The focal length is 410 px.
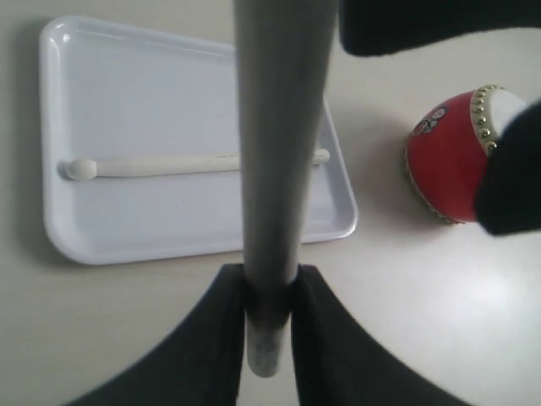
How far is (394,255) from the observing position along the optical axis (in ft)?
1.33

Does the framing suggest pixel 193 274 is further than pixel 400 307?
No

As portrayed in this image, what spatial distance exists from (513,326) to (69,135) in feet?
1.53

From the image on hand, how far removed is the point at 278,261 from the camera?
94 mm

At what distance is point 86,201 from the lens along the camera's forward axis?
283 millimetres

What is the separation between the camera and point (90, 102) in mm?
312

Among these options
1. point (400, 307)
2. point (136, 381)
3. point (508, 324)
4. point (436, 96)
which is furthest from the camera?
point (436, 96)

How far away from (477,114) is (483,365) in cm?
24.0

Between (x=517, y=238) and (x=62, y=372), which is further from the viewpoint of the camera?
(x=517, y=238)

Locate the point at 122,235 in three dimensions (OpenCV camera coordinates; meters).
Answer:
(-0.100, 0.035, 0.286)

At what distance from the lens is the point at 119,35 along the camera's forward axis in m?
0.34

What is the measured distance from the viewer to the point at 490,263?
472 millimetres

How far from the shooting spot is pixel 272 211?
8.2cm

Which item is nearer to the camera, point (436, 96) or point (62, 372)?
point (62, 372)

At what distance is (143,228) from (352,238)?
7.55 inches

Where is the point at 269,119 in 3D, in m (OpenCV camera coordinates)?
(0.000, -0.010, 0.066)

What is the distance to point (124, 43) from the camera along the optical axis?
1.135 ft

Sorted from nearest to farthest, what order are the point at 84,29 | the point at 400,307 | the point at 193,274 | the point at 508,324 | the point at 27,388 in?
the point at 27,388
the point at 193,274
the point at 84,29
the point at 400,307
the point at 508,324

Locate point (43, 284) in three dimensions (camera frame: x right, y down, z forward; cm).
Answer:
(-13.5, 6.0, 25.3)

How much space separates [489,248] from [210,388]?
0.50 m

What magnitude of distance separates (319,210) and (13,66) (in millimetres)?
264

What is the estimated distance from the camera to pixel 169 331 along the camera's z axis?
0.28 metres

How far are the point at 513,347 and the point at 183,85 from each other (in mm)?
421
